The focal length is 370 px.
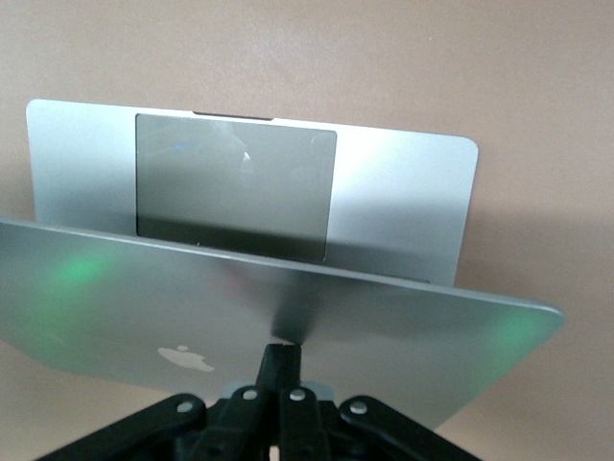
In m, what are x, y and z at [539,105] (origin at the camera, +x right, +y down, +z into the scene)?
(0.135, -0.074, 0.216)

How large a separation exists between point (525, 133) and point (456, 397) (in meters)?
0.157

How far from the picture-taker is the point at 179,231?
0.259 meters

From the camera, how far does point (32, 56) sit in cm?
25.5

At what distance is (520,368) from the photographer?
25.2cm

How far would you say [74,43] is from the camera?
0.817 feet

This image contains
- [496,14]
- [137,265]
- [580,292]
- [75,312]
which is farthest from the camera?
[580,292]

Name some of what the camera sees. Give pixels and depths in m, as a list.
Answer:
- apple logo [186,359]: 0.194 m
- lid [383,327]: 0.141 m

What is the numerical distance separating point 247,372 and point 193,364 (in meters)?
0.031

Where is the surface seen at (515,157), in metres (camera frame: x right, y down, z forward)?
(0.125, -0.046, 0.224)

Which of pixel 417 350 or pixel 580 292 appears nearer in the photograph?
pixel 417 350

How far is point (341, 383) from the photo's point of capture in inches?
7.02

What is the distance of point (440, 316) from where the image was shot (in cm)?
13.0

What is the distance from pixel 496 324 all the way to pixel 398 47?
0.170 metres

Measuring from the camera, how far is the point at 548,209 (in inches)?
8.96

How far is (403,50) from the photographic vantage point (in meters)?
0.221

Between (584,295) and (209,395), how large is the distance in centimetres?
24.5

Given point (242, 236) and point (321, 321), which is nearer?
point (321, 321)
